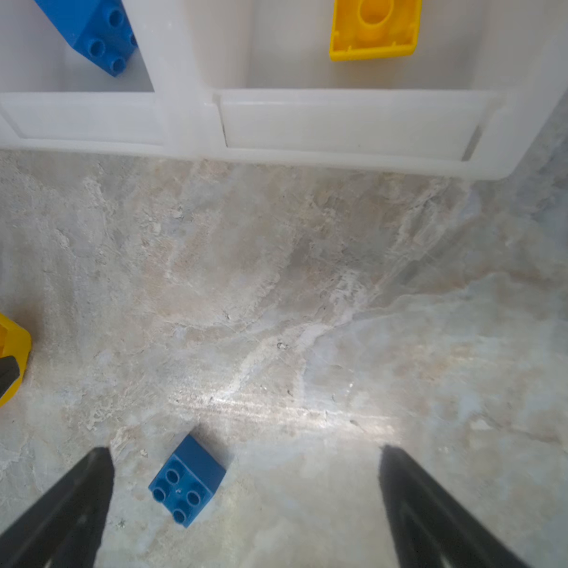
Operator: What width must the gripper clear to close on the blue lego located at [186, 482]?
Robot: 3.1 cm
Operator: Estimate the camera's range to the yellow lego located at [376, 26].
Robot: 12.3 cm
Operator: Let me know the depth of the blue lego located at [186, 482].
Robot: 18.3 cm
